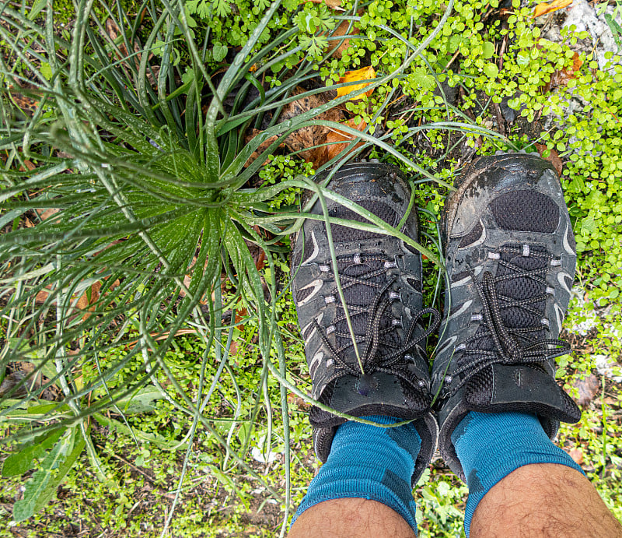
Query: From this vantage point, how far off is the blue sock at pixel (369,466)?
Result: approximately 38.1 centimeters
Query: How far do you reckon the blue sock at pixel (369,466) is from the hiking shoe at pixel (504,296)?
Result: approximately 17.3 centimeters
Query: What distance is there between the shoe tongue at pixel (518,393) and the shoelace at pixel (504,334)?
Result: approximately 4.8 centimeters
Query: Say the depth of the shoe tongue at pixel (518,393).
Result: approximately 38.8 centimeters
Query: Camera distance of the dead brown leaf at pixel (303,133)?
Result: approximately 41.7 centimeters
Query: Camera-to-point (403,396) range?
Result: approximately 40.1 centimeters
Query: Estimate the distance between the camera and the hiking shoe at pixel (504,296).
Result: approximately 43.7 centimeters
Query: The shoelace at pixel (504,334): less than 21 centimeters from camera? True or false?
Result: false
